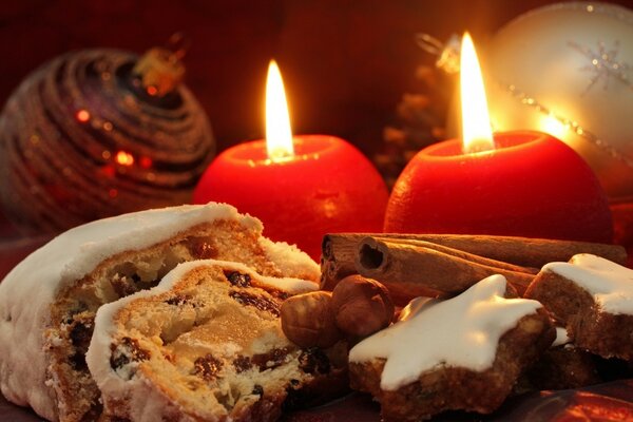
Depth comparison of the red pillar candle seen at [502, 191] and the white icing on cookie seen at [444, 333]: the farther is the red pillar candle.
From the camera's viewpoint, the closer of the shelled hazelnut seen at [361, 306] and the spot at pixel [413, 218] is the shelled hazelnut seen at [361, 306].
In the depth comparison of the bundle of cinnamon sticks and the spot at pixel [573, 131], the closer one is the bundle of cinnamon sticks.
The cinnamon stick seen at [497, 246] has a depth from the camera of 44.6 centimetres.
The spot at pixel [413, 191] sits 47.4 centimetres from the camera.
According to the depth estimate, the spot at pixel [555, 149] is 46.9 centimetres from the camera.
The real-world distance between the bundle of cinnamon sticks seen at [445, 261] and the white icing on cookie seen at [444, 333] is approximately 3.6 centimetres.
